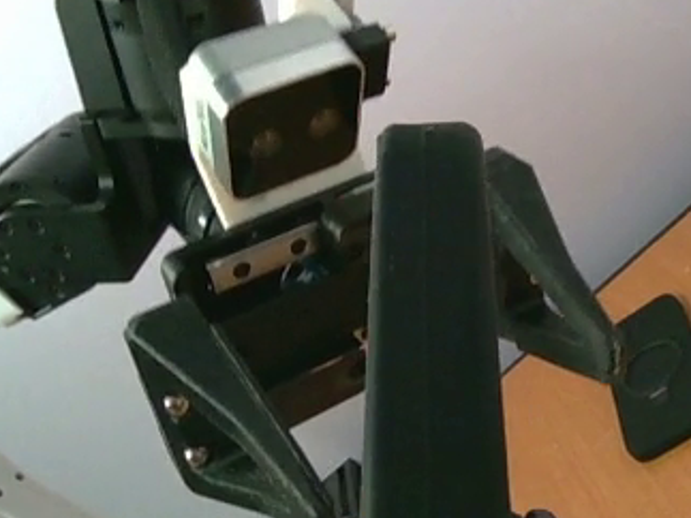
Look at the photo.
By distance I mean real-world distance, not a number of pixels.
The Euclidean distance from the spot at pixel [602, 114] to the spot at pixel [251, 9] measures 0.569 meters.
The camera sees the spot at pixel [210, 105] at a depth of 0.221 meters.
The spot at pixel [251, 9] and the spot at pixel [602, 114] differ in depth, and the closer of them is the spot at pixel [251, 9].
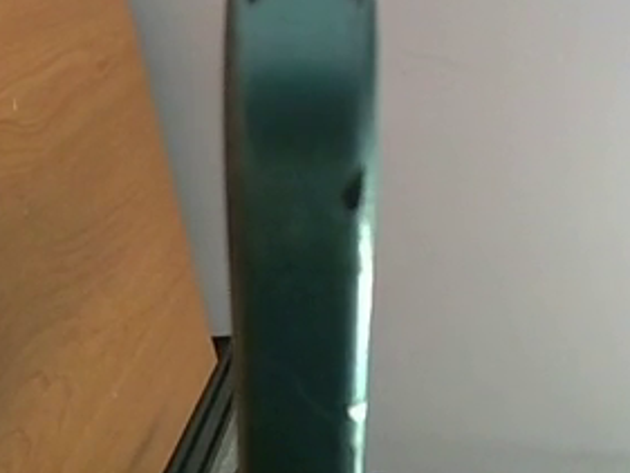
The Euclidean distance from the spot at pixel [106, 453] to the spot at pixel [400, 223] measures 0.367 meters.
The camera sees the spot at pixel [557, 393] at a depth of 0.896 meters.
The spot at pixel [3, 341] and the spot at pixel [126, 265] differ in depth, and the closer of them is the spot at pixel [3, 341].
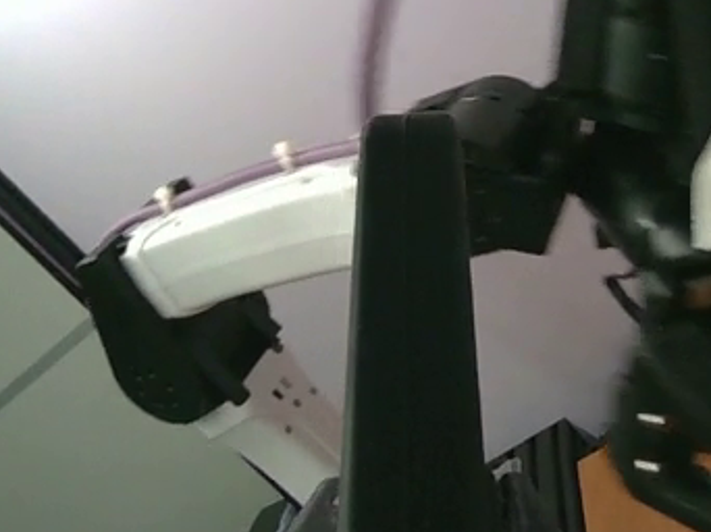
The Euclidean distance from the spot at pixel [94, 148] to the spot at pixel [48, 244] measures 0.116 meters.
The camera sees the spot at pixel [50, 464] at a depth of 1.143 meters.
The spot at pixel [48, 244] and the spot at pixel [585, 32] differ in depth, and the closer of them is the spot at pixel [585, 32].
